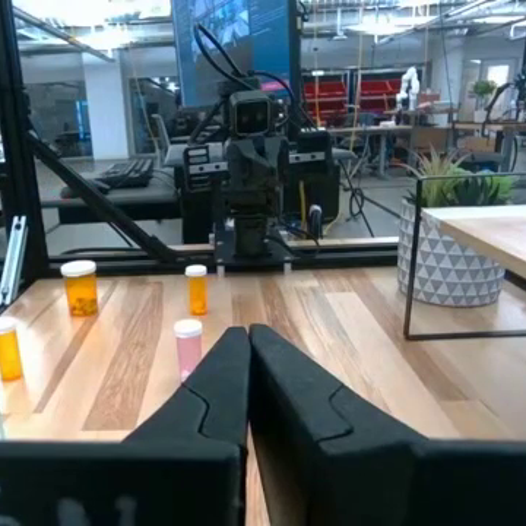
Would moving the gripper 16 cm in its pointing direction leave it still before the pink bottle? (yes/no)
yes
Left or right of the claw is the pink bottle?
left
